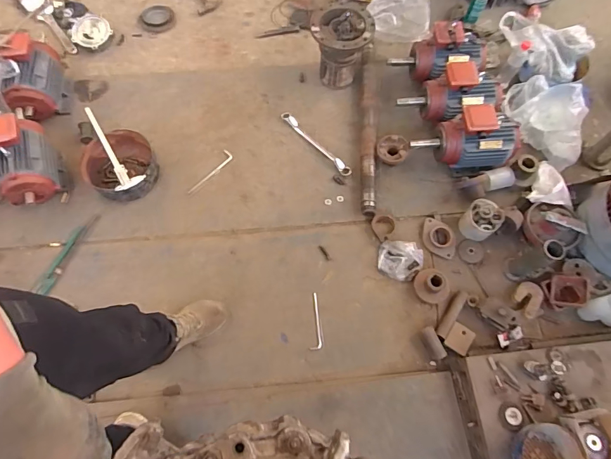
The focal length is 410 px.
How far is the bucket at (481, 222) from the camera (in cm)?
143.2
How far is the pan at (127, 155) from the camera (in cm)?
146.9
